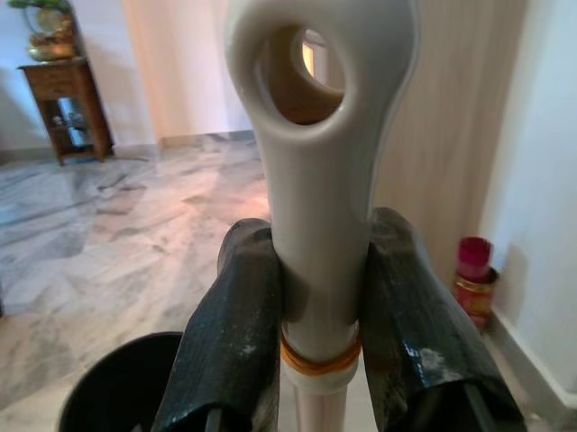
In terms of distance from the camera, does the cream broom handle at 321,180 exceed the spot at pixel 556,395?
No
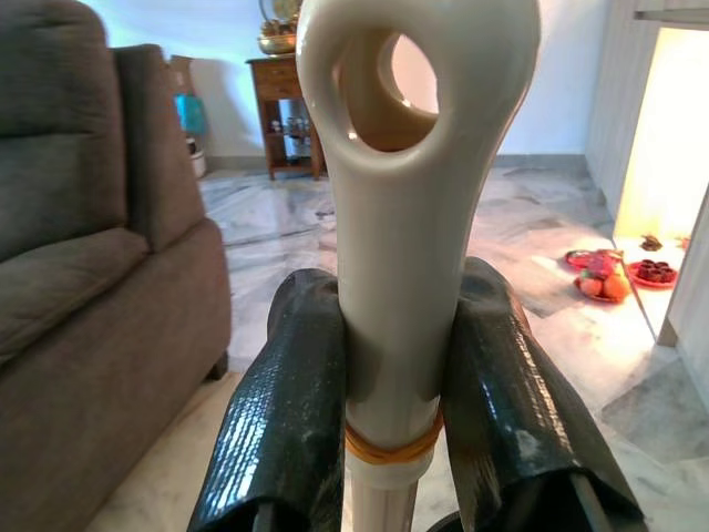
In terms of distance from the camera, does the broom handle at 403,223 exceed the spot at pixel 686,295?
No
